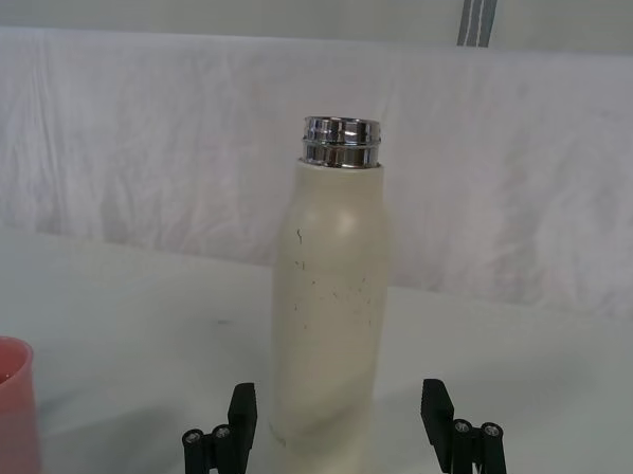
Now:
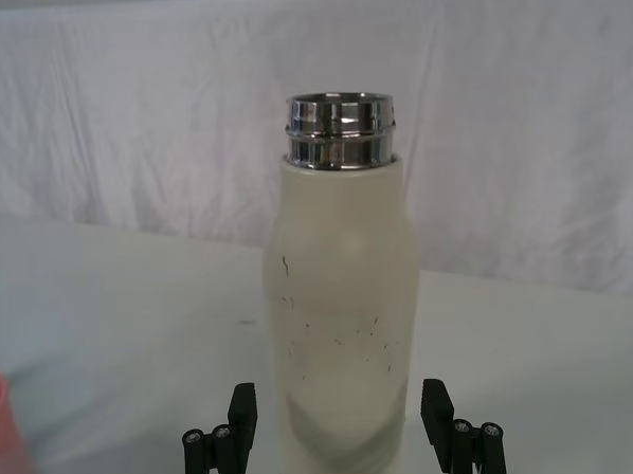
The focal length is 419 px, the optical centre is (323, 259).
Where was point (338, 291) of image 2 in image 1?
[337, 253]
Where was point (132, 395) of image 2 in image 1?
[120, 379]
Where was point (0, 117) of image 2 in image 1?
out of view
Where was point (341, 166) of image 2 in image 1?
[342, 165]
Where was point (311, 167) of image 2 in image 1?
[321, 164]
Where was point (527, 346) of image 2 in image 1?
[466, 343]
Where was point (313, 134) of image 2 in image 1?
[324, 142]
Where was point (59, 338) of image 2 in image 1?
[39, 332]
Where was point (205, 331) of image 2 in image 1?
[184, 328]
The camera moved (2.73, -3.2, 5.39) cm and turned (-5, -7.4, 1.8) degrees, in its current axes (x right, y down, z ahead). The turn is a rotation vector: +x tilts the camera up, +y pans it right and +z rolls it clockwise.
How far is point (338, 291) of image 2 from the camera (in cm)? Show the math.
Match in image 1: (337, 253)
Lens distortion: small
Corrected for the turn = (337, 253) rotated by (5, 7.4, -1.8) degrees = (391, 215)
Disparity in y = 215 - 291 = -76 px
Pixels from centre = 215 - 259 = -44 px
Depth = (focal length * move down - pixels from centre * move ahead) / disparity = (419 * (-3.2) - (-44) * 5.39) / (-76) = (-1340.8 - (-237.16)) / (-76) = -1103.64 / (-76) = 14.5 cm
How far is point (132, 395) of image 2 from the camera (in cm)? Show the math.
Match in image 1: (120, 379)
Lens distortion: small
Corrected for the turn = (120, 379) rotated by (5, 7.4, -1.8) degrees = (190, 340)
Disparity in x = 190 - 132 = 58 px
Pixels from centre = 190 - 323 = -133 px
Depth = (focal length * move right - pixels from centre * move ahead) / disparity = (419 * 2.73 - (-133) * 5.39) / 58 = (1143.87 - (-716.87)) / 58 = 1860.74 / 58 = 32.1 cm
